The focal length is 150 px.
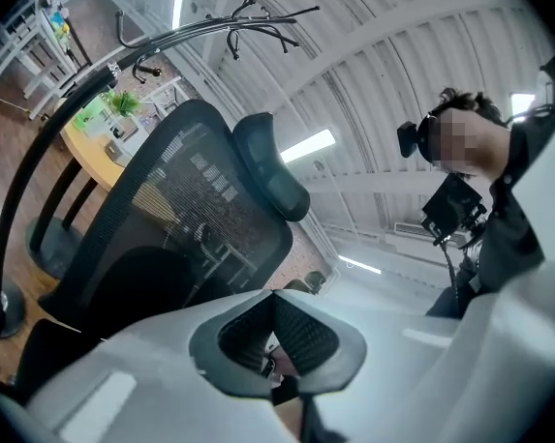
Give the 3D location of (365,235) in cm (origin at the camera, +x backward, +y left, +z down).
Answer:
(-273.8, -178.0, 29.5)

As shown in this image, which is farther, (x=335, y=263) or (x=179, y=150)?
(x=335, y=263)

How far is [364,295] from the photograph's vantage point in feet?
11.287

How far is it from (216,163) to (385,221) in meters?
2.983

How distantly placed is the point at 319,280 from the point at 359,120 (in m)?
1.981

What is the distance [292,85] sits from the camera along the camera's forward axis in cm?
143.5

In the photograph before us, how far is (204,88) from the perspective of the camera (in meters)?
2.097

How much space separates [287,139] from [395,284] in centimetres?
408.4

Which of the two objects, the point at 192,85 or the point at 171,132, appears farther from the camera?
the point at 192,85

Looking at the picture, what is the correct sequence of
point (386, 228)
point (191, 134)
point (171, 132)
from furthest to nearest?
1. point (386, 228)
2. point (191, 134)
3. point (171, 132)

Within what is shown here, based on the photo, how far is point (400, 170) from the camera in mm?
1605

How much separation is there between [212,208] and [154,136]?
0.587 feet

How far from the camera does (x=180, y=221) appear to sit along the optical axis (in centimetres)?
25.3

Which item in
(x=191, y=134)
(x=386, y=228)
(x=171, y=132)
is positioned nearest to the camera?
(x=171, y=132)

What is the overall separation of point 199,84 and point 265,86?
1.519m

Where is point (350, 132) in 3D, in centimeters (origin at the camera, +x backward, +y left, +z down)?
(-170.9, -101.6, -121.7)

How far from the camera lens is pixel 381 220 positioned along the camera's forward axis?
96.20 inches

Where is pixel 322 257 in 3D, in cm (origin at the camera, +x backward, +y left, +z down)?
(-441.4, -138.2, 112.9)

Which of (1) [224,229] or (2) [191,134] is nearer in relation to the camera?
(2) [191,134]

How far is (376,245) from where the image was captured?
108.93 inches

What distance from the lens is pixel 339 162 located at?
7.298 feet

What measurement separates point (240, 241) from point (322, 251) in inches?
167.52

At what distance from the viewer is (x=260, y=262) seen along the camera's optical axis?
437 millimetres
